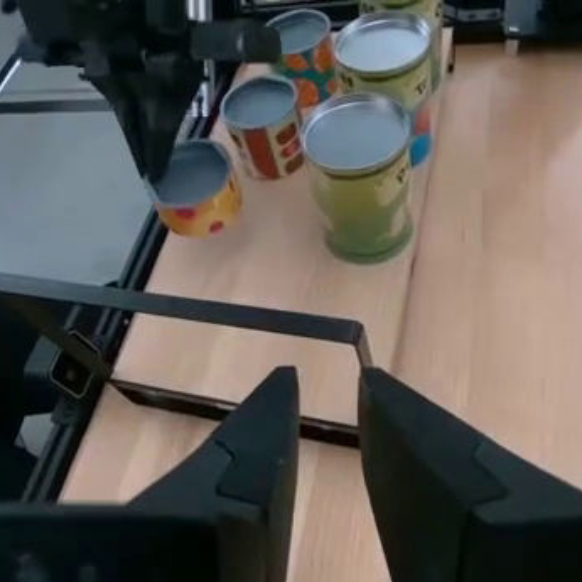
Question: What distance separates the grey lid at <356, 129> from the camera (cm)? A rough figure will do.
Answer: The camera is 34 cm from the grey lid at <356, 129>.

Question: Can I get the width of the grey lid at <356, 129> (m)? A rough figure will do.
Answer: It measures about 0.06 m.

